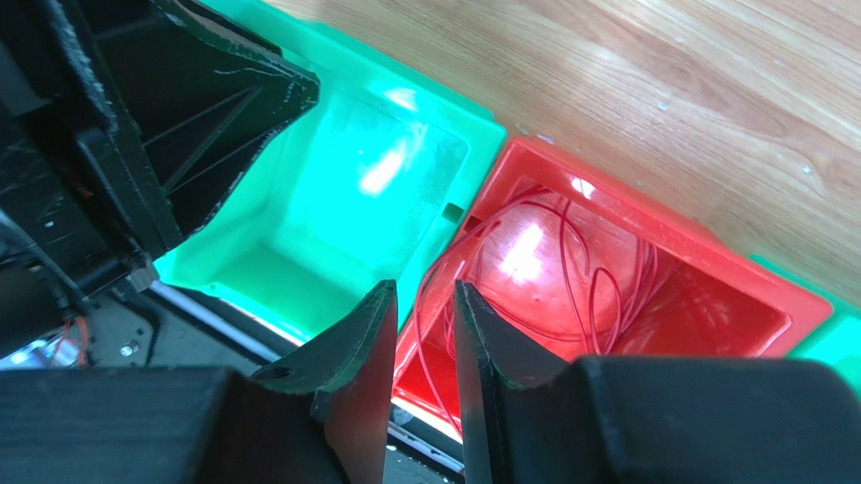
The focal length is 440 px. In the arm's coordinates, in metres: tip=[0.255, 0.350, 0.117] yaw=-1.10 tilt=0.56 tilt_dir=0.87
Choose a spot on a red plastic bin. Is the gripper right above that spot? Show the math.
Red plastic bin: at (722, 308)
Spot straight below the gripper: (436, 265)
Gap right in the picture ≈ 0.113 m
Gap up in the picture ≈ -0.020 m
Picture right, in the arm's axes = (cos(yaw), sin(yaw)) = (cos(-1.10), sin(-1.10)) = (0.454, -0.891)
Picture up, in the arm's axes = (-sin(yaw), cos(yaw)) = (0.891, 0.454)
Move = gap right * picture right + gap up * picture up = 0.113 * (0.454, -0.891) + (-0.020) * (0.891, 0.454) = (0.033, -0.110) m
Target = tip + move = (0.255, 0.350) + (0.033, -0.110) = (0.288, 0.240) m
Length of the move = sqrt(0.033^2 + (-0.110)^2) = 0.115 m
Lined up (within 0.02 m)? 0.115 >= 0.02, so no
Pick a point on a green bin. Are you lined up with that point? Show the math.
Green bin: at (336, 220)
Spot straight below the gripper: (436, 265)
Gap right in the picture ≈ -0.081 m
Gap up in the picture ≈ -0.015 m, ignoring height (the point only appears above the landing spot because of the viewpoint)
Picture right, in the arm's axes = (cos(yaw), sin(yaw)) = (cos(-1.10), sin(-1.10)) = (0.454, -0.891)
Picture up, in the arm's axes = (-sin(yaw), cos(yaw)) = (0.891, 0.454)
Move = gap right * picture right + gap up * picture up = -0.081 * (0.454, -0.891) + (-0.015) * (0.891, 0.454) = (-0.050, 0.065) m
Target = tip + move = (0.255, 0.350) + (-0.050, 0.065) = (0.205, 0.415) m
Length of the move = sqrt((-0.050)^2 + 0.065^2) = 0.082 m
Lined up (within 0.02 m)? 0.082 >= 0.02, so no
